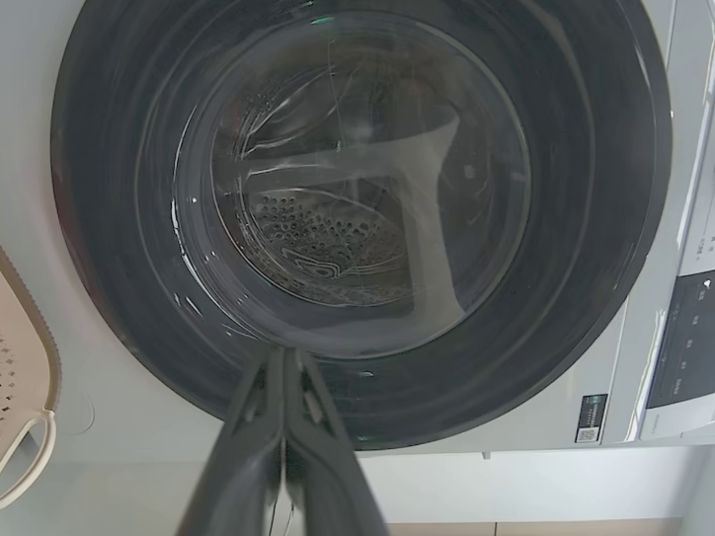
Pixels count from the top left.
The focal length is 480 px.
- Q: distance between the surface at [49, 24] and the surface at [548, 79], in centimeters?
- About 35.4 cm
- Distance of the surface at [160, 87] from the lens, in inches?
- About 13.7 in
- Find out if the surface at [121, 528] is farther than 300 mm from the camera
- Yes
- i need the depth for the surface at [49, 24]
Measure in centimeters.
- About 33.8 cm
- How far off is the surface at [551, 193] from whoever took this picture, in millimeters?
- About 375 mm
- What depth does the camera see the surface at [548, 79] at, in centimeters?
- About 35.3 cm
